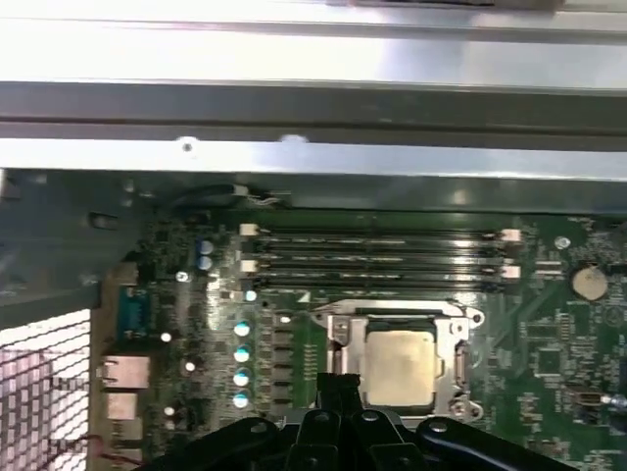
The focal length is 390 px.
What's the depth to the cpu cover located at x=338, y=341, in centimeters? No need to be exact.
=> 23 cm
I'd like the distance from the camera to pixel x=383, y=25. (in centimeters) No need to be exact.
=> 26 cm
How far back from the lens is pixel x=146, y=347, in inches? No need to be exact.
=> 8 in
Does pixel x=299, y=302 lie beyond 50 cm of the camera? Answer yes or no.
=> No
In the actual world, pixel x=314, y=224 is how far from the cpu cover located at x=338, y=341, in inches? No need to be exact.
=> 3 in
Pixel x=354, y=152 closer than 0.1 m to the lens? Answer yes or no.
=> Yes
